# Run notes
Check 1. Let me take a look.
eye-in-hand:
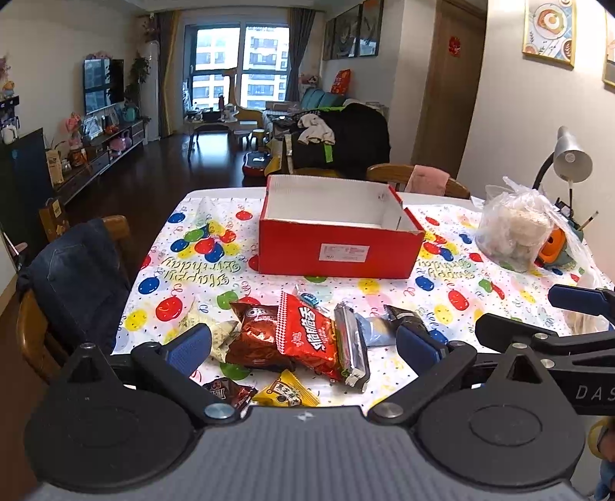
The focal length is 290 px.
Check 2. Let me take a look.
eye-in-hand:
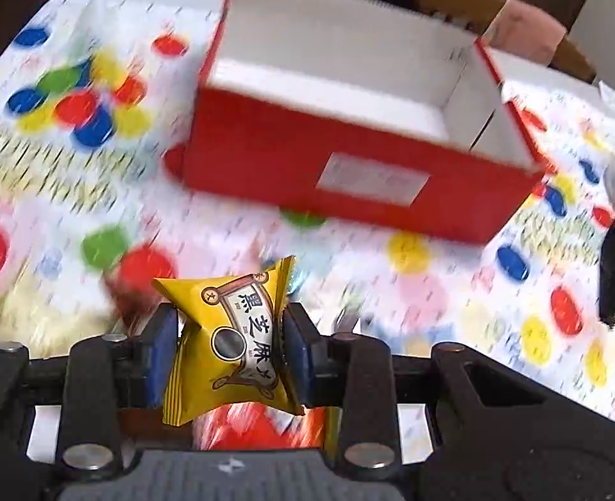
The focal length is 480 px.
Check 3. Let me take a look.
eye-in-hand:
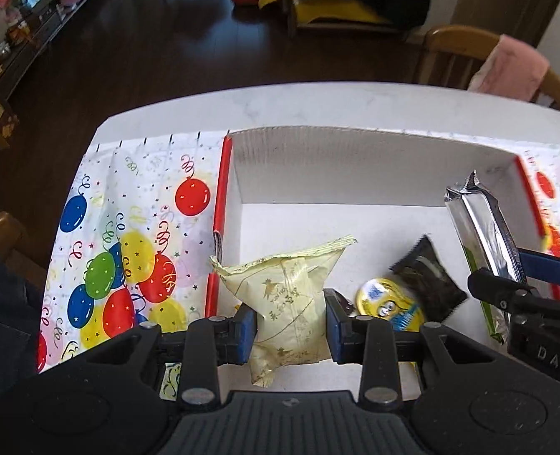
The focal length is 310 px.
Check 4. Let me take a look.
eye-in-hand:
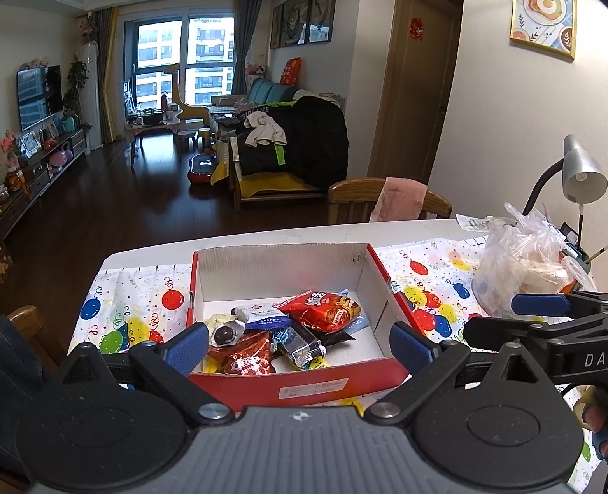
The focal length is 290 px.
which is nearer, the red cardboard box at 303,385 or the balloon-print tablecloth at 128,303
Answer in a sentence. Measured from the camera, the closer of the red cardboard box at 303,385 and the balloon-print tablecloth at 128,303 is the red cardboard box.
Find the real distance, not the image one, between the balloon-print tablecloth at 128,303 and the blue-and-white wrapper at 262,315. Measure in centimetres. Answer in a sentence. The distance of the balloon-print tablecloth at 128,303 from the blue-and-white wrapper at 262,315 is about 24.2cm.
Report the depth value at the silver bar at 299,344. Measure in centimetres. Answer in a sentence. The depth of the silver bar at 299,344 is 37.3cm.
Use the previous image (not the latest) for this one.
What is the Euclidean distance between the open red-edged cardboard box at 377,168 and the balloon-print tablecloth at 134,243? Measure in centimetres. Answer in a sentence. The 3D distance between the open red-edged cardboard box at 377,168 and the balloon-print tablecloth at 134,243 comes to 25.5cm.
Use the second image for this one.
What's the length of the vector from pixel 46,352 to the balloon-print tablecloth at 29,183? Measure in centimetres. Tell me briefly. Straight-line distance, pixel 46,352 to the balloon-print tablecloth at 29,183: 16.8cm.
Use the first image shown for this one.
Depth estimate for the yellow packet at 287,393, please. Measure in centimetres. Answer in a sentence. The yellow packet at 287,393 has a depth from the camera of 29.0cm.
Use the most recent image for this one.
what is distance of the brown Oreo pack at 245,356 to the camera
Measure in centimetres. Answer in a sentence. The depth of the brown Oreo pack at 245,356 is 33.1cm.
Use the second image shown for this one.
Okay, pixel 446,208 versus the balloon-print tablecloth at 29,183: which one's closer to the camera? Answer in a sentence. When pixel 446,208 and the balloon-print tablecloth at 29,183 are compared by distance to the camera, the closer is the balloon-print tablecloth at 29,183.
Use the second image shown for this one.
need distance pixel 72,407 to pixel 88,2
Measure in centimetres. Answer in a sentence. The 3D distance between pixel 72,407 and pixel 88,2 comes to 57.4cm.
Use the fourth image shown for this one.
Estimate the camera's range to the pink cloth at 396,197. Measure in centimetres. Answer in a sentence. The distance between the lens and the pink cloth at 396,197 is 94.3cm.
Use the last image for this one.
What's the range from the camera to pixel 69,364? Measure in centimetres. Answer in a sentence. The estimated depth of pixel 69,364 from the camera is 6.4cm.
